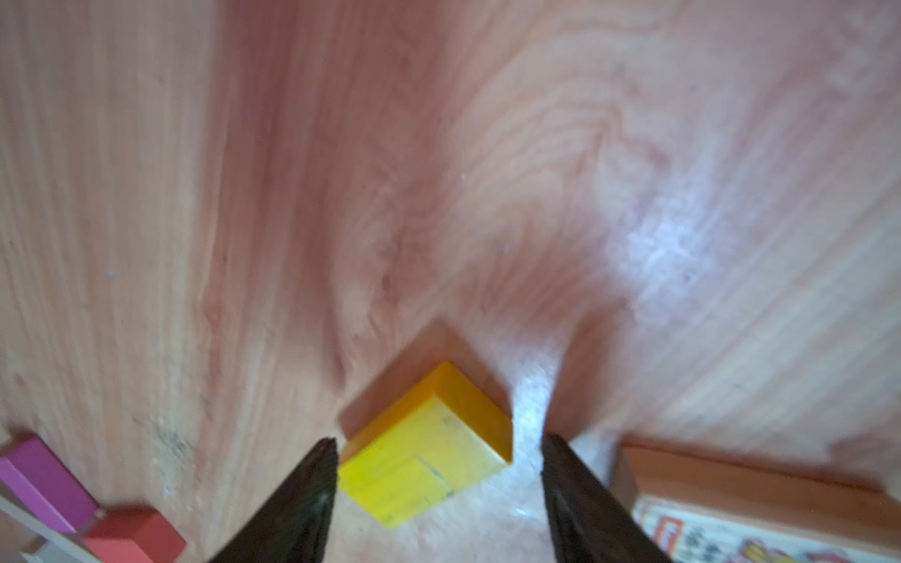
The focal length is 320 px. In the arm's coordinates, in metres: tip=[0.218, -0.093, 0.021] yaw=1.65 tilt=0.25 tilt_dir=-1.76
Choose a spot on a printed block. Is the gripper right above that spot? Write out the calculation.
Printed block: pixel (731, 516)
Where the gripper would land: (443, 454)
Offset right in the image ≈ 0.072 m
Offset up in the image ≈ 0.004 m
Image right, in the arm's axes = (cos(yaw), sin(yaw)) = (cos(1.65), sin(1.65)) = (-0.079, 0.997)
Image up, in the arm's axes = (-sin(yaw), cos(yaw)) = (-0.997, -0.079)
Move = offset right × image right + offset up × image up = 0.072 × (-0.079, 0.997) + 0.004 × (-0.997, -0.079) = (-0.010, 0.071) m
Goal = tip + move = (0.218, -0.093) + (-0.010, 0.071) = (0.208, -0.022) m
Length of the move = √((-0.010)² + 0.071²) = 0.072 m
Lined up (within 0.02 m)? 0.072 ≥ 0.02, so no
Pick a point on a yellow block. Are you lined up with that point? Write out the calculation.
Yellow block: pixel (424, 467)
Where the gripper would land: (443, 454)
Offset right in the image ≈ -0.005 m
Offset up in the image ≈ -0.003 m
Image right, in the arm's axes = (cos(yaw), sin(yaw)) = (cos(1.65), sin(1.65)) = (-0.079, 0.997)
Image up, in the arm's axes = (-sin(yaw), cos(yaw)) = (-0.997, -0.079)
Move = offset right × image right + offset up × image up = -0.005 × (-0.079, 0.997) + (-0.003) × (-0.997, -0.079) = (0.003, -0.005) m
Goal = tip + move = (0.218, -0.093) + (0.003, -0.005) = (0.221, -0.098) m
Length of the move = √(0.003² + (-0.005)²) = 0.006 m
Lined up (within 0.02 m)? 0.006 < 0.02, so yes
